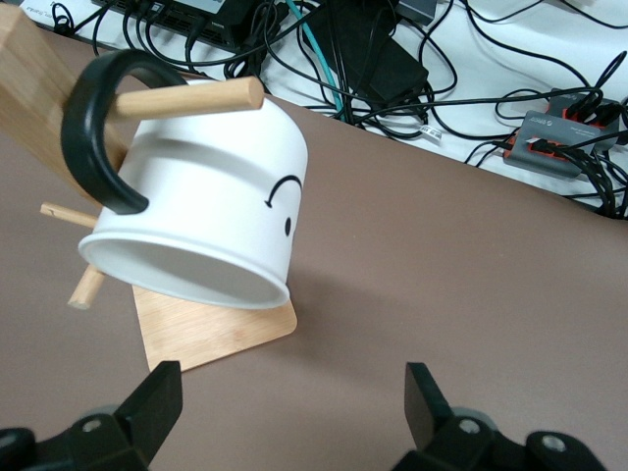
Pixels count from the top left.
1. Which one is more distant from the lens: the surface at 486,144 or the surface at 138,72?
the surface at 486,144
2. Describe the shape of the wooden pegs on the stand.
Cylindrical rods
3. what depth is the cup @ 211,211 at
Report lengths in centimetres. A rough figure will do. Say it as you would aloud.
fifteen centimetres
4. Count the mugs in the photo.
One mug
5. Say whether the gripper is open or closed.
The gripper is open.
